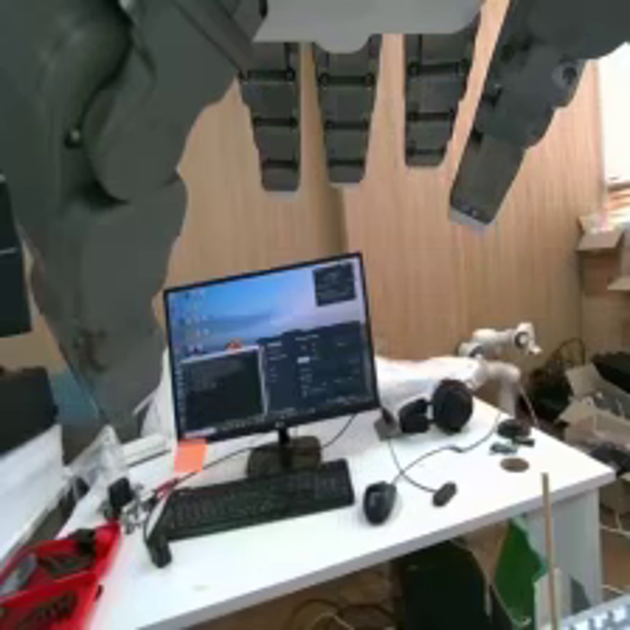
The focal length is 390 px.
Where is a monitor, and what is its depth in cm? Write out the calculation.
Pixel: (282, 350)
Edges: (172, 366), (369, 333)
Apparent size = sqrt((369 - 172)**2 + (366 - 333)**2) = 200 px
True size ~ 52.9 cm
Depth = focal length * true size / apparent size = 390 * 52.9 / 200 = 103.2 cm
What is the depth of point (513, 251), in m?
2.904
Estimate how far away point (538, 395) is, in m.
2.957
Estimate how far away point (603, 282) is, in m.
2.870
